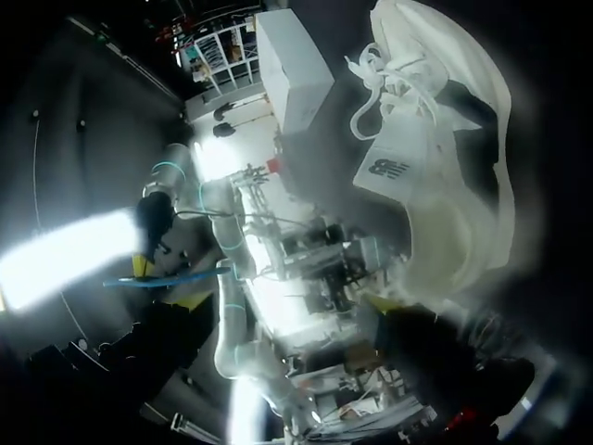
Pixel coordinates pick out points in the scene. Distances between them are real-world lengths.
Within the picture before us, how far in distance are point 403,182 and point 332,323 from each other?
574.1cm

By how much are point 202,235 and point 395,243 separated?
5.02 meters

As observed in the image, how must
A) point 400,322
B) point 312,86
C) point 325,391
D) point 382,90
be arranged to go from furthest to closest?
point 325,391, point 312,86, point 382,90, point 400,322

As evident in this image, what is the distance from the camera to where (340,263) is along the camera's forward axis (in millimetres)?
2262

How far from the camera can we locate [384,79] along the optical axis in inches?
4.48

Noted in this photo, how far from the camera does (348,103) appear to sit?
32.6cm

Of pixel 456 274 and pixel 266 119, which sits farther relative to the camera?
pixel 266 119

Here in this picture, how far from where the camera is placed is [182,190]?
1.458 feet

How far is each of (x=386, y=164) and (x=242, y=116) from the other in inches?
193.50

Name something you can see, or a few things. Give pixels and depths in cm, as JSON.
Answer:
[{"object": "shoe", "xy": [435, 167], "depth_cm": 9.0}]

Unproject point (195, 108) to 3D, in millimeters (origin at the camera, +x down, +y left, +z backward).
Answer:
(-3021, 2470, -4009)

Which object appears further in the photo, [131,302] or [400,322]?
[131,302]

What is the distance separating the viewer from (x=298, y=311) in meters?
4.97

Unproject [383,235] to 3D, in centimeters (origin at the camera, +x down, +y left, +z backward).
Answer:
(2.5, -21.2, -41.6)

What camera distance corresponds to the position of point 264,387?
488 millimetres

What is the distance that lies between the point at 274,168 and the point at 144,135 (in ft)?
9.60

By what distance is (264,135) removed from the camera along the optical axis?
418.5 centimetres

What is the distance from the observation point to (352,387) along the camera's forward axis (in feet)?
9.64
